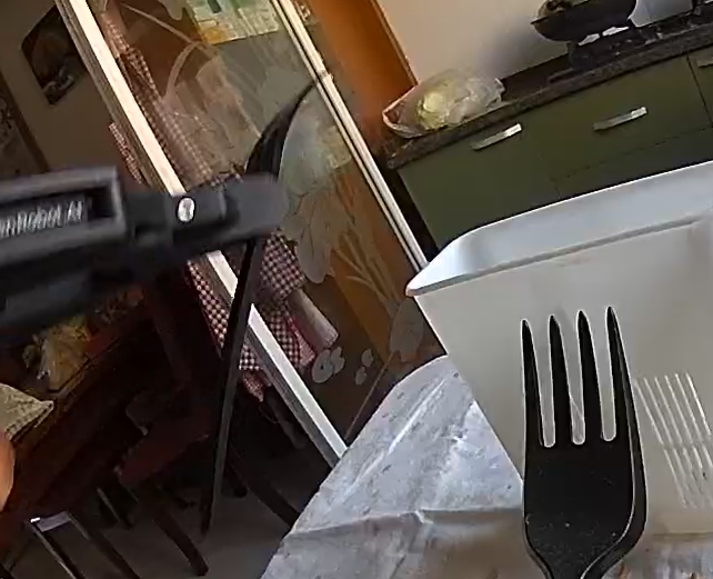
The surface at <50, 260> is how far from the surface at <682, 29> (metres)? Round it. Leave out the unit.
1.9

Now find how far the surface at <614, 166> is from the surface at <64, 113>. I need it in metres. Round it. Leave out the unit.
2.5

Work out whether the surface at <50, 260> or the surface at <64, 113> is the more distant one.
surface at <64, 113>

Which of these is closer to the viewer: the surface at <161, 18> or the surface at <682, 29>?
surface at <161, 18>

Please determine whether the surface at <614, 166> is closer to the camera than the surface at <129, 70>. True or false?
False.

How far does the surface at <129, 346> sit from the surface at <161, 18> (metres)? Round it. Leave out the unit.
1.2

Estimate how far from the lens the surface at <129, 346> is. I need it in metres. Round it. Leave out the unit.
2.2

